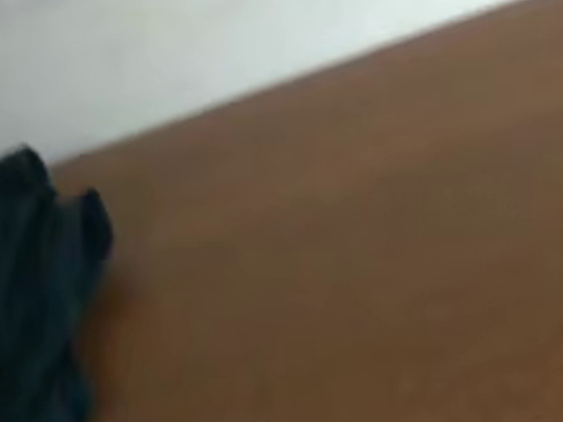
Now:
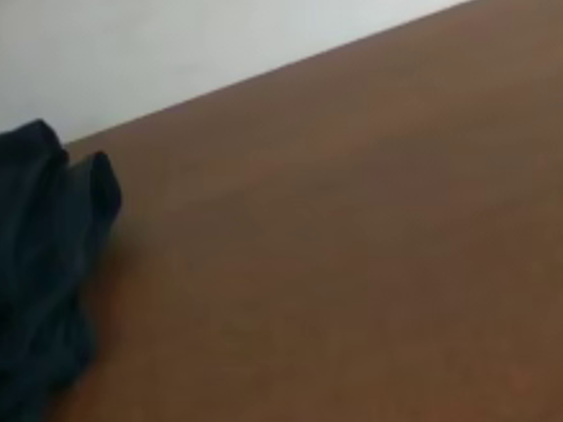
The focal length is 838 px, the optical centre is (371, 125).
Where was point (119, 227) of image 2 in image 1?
[111, 266]
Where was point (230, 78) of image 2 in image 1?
[219, 97]
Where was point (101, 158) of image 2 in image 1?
[92, 196]
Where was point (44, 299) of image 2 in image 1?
[39, 354]
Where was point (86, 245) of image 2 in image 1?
[79, 292]
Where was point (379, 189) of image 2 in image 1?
[378, 231]
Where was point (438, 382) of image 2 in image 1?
out of view
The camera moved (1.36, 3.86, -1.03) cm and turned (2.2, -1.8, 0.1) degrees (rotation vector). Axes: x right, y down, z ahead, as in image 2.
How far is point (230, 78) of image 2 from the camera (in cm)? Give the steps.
Match in image 1: (219, 97)
Lens distortion: small
Corrected for the turn = (219, 97) rotated by (-2.2, 1.8, -0.1) degrees = (246, 129)
Parallax in y = 129 − 78 = 51 px
Pixels from centre = 129 − 125 = 4 px
Depth = (focal length × move down − pixels from centre × move ahead) / parallax = (838 × 3.86 − 4 × (-1.03)) / 51 = (3234.68 − (-4.12)) / 51 = 3238.8 / 51 = 63.5 cm
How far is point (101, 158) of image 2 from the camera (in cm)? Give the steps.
Match in image 1: (92, 196)
Lens distortion: small
Corrected for the turn = (92, 196) rotated by (-2.2, 1.8, -0.1) degrees = (120, 228)
Parallax in y = 228 − 158 = 70 px
Pixels from centre = 228 − 125 = 103 px
Depth = (focal length × move down − pixels from centre × move ahead) / parallax = (838 × 3.86 − 103 × (-1.03)) / 70 = (3234.68 − (-106.09)) / 70 = 3340.77 / 70 = 47.7 cm
